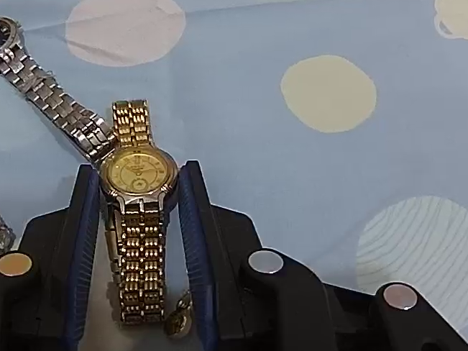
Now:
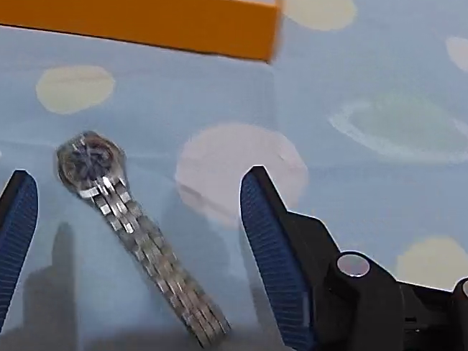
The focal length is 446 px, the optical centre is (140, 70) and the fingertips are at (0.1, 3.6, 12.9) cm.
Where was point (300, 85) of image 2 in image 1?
out of view
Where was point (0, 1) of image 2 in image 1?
out of view
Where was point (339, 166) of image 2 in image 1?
[217, 9]
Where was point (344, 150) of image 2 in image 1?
out of view
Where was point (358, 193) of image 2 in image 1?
[237, 27]
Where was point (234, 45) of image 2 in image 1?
out of view
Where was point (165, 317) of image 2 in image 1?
[60, 143]
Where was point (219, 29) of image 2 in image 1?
out of view
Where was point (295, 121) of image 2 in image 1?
out of view
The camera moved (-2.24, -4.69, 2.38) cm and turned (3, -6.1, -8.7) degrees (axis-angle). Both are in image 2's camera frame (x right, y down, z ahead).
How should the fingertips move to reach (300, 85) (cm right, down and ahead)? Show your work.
Same point in image 1: out of view, so can't triangulate
Depth by eye ~ 18.7 cm
Right of the camera ~ 7.0 cm
Down from the camera ~ 0.6 cm
Offset = (right, down, depth) - fingertips = (7.0, 0.6, 18.7) - (0.1, 3.6, 12.9) = (6.9, -3.0, 5.8) cm
Between the fingers? no
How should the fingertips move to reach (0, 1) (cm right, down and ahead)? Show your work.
Same point in image 1: out of view, so can't triangulate
Depth by eye ~ 22.3 cm
Right of the camera ~ -7.3 cm
Down from the camera ~ -3.6 cm
Offset = (right, down, depth) - fingertips = (-7.3, -3.6, 22.3) - (0.1, 3.6, 12.9) = (-7.4, -7.2, 9.4) cm
Between the fingers? no
